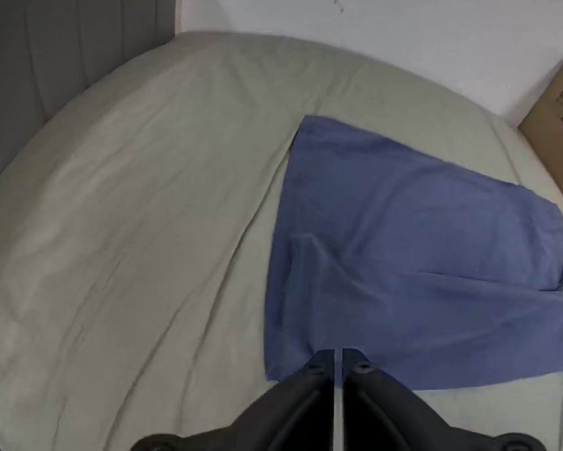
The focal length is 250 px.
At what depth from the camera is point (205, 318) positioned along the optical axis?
19.8 centimetres

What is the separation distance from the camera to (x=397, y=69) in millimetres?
721

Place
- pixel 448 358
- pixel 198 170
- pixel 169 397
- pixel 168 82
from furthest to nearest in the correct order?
1. pixel 168 82
2. pixel 198 170
3. pixel 448 358
4. pixel 169 397

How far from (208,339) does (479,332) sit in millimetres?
276

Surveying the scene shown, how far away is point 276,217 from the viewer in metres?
0.266

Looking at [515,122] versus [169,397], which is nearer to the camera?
[169,397]

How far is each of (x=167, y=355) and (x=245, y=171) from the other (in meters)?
0.216

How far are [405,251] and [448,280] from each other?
0.208 feet

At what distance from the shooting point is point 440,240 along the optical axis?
0.887ft

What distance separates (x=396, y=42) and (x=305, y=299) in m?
0.964

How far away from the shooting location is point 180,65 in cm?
52.0

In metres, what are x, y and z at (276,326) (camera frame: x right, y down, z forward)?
(-0.007, 0.082, 0.199)

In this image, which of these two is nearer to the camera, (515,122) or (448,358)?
(448,358)

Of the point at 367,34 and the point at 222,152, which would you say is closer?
the point at 222,152

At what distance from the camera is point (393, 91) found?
0.561 meters

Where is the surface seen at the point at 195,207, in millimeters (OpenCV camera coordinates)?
(-93, -20, 266)

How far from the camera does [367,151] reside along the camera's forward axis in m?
0.357

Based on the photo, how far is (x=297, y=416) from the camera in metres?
0.062

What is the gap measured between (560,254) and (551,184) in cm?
40.6

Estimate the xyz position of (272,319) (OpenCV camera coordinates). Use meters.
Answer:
(-0.010, 0.077, 0.202)

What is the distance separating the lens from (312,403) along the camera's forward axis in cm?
6.9

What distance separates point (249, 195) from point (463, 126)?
0.613 m

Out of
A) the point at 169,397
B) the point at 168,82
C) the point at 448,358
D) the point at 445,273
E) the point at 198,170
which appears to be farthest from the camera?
the point at 168,82
